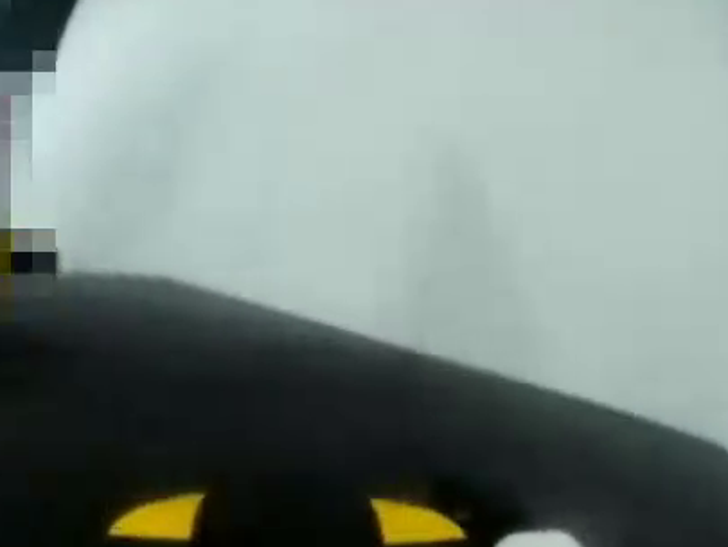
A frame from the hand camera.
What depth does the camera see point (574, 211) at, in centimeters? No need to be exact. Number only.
49
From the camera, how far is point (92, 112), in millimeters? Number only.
1022
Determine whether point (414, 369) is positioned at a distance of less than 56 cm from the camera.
yep
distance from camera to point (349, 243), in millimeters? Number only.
637
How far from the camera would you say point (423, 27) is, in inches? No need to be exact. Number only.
23
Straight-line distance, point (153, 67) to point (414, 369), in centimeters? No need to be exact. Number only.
107
